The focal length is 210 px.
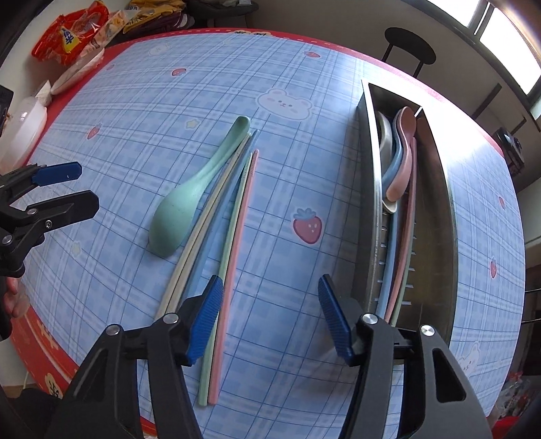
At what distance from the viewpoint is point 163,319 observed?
0.235 feet

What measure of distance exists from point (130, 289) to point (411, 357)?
19.9 cm

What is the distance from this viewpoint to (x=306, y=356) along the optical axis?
0.442 feet

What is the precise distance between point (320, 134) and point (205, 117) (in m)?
0.129

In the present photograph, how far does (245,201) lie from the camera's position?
172 millimetres

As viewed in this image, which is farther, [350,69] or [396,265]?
[350,69]

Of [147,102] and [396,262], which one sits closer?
[396,262]

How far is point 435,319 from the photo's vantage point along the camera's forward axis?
0.407 feet

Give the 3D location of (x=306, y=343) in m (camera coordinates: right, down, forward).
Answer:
(0.028, 0.095, 0.139)

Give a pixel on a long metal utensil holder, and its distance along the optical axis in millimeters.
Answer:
(437,203), 160 millimeters

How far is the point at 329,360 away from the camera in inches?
5.26

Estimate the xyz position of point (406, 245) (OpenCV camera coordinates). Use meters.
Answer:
(0.122, 0.023, 0.158)

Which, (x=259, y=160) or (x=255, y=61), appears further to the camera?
(x=255, y=61)

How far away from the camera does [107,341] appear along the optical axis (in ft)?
0.172

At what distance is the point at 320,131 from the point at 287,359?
0.722 ft

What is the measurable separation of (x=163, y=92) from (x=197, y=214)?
206mm

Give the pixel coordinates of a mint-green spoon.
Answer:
[182, 209]

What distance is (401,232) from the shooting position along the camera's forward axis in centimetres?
16.8

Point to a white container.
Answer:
(26, 125)

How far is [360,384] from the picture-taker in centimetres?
4.3
